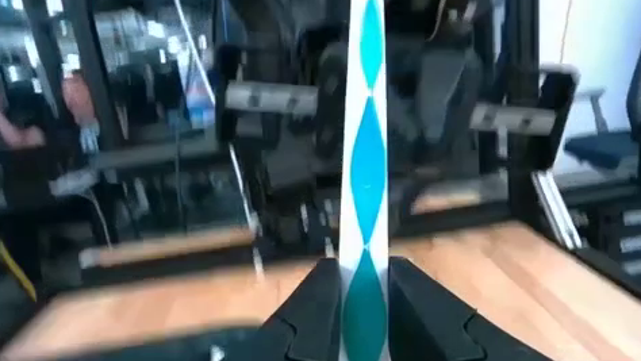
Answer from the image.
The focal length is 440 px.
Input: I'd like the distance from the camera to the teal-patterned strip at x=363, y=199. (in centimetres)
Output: approx. 10.2 centimetres
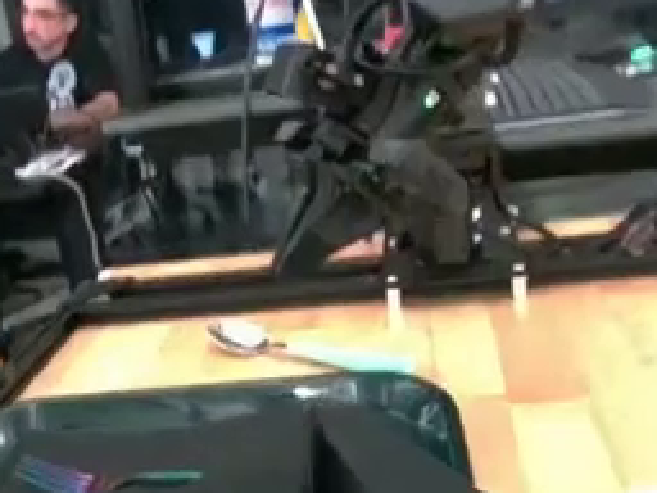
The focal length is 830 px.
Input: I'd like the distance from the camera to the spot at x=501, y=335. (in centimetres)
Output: approx. 64.9 centimetres
